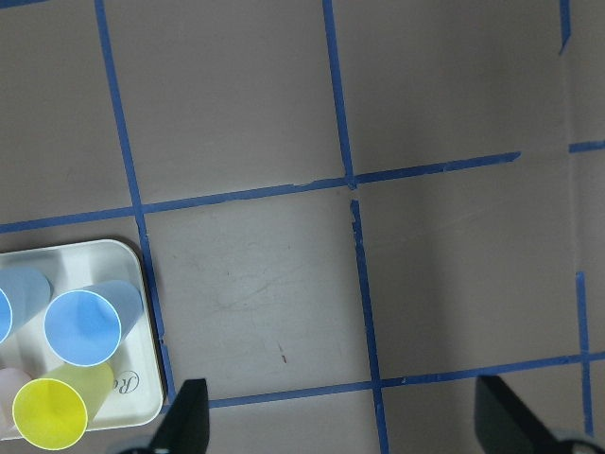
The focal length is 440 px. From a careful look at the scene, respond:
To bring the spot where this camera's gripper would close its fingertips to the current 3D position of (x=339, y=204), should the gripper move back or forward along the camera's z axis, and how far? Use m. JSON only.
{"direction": "forward", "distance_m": 0.325}

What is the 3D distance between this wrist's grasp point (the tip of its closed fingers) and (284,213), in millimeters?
338

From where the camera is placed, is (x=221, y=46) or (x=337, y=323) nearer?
(x=221, y=46)

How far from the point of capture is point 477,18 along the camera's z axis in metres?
0.457

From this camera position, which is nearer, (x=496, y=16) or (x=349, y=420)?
(x=496, y=16)

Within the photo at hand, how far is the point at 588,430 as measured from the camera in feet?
1.681

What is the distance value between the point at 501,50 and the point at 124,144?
41.7 cm

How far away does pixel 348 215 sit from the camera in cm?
48.7

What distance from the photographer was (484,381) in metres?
0.139

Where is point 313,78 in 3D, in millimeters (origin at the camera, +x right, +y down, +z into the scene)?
(9, -160, 469)

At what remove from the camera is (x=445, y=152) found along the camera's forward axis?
1.560ft

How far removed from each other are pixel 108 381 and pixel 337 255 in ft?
0.968

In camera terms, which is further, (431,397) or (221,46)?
(431,397)

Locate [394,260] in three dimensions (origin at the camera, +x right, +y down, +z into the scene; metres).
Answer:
(0.100, 0.036, 0.492)

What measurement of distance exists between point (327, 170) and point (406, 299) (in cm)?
17.1

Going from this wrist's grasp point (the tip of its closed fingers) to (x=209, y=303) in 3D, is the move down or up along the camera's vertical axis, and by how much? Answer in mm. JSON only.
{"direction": "down", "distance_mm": 28}

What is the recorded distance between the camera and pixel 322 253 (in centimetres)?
49.3

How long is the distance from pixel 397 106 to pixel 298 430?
390 mm

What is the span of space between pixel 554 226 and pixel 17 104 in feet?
1.987

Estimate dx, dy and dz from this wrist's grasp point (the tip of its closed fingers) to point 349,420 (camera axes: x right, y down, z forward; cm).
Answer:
(4.0, 16.9, 35.8)

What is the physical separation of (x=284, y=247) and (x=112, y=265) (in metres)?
0.196

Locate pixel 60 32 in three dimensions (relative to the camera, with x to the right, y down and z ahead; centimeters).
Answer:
(-26.2, -21.1, 46.8)

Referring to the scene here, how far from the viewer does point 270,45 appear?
1.527 ft

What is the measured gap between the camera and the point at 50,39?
1.541ft

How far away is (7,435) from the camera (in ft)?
1.688
